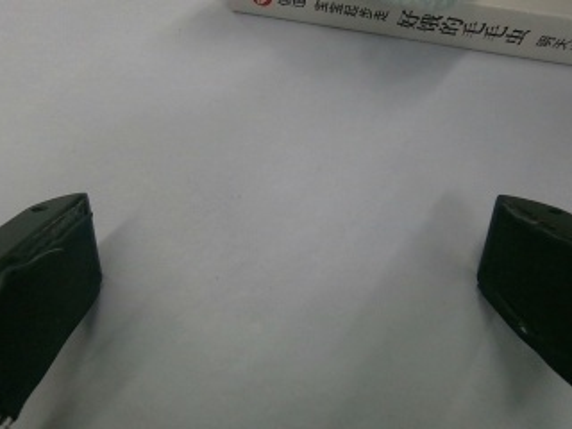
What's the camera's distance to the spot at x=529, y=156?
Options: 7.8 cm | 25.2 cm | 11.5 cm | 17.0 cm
11.5 cm
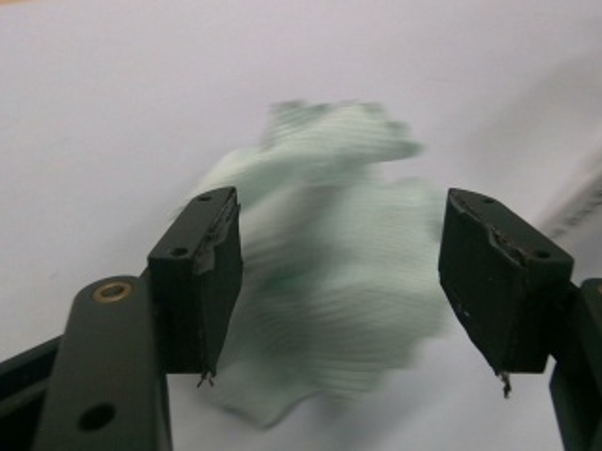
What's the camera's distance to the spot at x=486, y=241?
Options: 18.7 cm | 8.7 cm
8.7 cm
